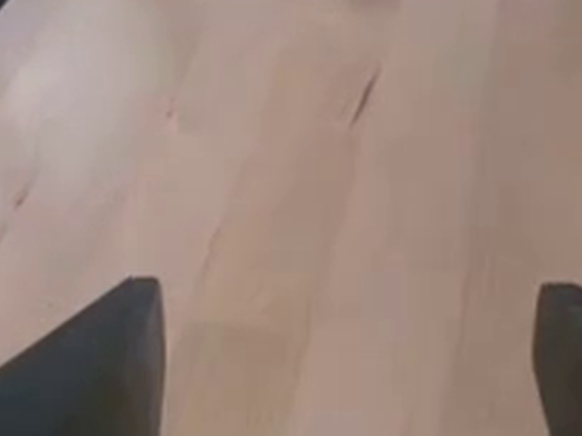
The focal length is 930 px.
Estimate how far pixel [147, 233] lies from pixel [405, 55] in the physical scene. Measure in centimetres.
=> ~14.3 centimetres
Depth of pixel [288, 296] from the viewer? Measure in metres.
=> ~0.331 metres
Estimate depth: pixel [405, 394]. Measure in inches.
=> ~11.5 inches
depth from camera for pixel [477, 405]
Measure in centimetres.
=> ~28.4 centimetres
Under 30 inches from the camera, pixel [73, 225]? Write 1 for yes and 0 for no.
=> 1
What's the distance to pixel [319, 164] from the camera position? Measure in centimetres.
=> ~37.8 centimetres
